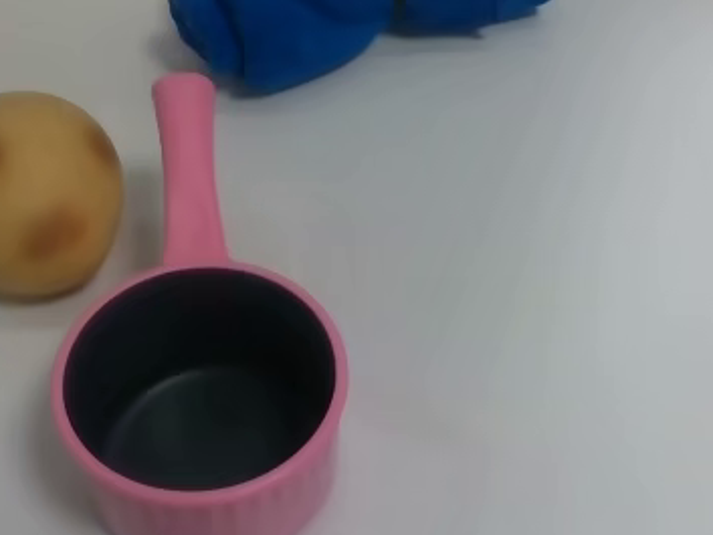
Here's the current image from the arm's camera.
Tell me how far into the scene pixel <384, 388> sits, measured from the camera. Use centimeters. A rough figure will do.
About 39 cm

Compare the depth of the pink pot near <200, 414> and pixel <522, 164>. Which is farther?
Pixel <522, 164>

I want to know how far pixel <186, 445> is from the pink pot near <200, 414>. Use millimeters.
About 11 mm

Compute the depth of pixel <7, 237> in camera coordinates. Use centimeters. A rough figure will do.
About 38 cm

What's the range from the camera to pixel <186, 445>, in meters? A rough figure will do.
About 0.37 m

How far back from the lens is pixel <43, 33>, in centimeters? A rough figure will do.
About 49 cm

